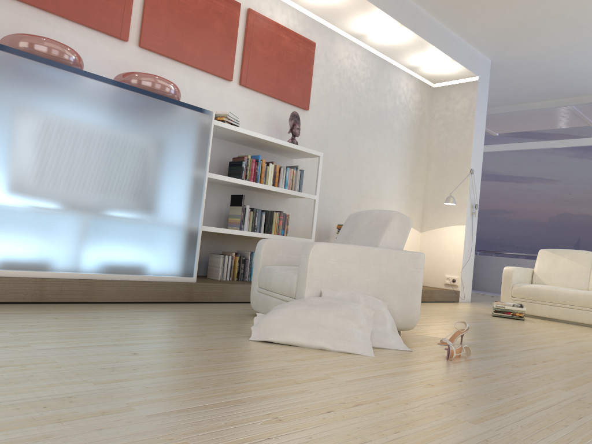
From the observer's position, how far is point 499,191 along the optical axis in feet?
44.1

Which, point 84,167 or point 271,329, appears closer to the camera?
point 271,329

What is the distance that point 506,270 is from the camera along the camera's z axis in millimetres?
6205

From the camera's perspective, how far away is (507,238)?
13.4 m

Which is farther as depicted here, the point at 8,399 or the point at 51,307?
the point at 51,307

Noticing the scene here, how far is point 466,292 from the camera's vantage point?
734cm

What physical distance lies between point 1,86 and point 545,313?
568 cm

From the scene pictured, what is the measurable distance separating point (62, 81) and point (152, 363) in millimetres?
2175

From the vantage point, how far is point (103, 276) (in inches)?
141

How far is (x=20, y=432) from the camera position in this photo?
1261 millimetres

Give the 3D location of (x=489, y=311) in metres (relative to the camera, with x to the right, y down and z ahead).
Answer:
(2.32, 1.08, 6.16)

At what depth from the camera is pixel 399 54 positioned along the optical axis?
6.83 metres

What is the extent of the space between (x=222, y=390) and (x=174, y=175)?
8.03ft

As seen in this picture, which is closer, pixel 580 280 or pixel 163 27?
pixel 163 27

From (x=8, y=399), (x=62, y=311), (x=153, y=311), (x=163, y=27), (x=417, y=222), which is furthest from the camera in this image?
(x=417, y=222)

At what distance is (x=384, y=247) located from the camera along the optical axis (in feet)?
11.2

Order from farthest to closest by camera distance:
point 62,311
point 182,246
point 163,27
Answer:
1. point 163,27
2. point 182,246
3. point 62,311

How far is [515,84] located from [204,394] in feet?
27.2

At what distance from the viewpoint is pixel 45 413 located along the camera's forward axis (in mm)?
1404

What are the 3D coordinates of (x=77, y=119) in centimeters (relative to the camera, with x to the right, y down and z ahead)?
(-146, -68, 341)

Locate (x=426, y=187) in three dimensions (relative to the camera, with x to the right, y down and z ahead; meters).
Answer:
(1.97, -0.52, 7.74)

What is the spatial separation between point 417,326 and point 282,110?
282cm

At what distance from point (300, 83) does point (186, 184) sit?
2.34m
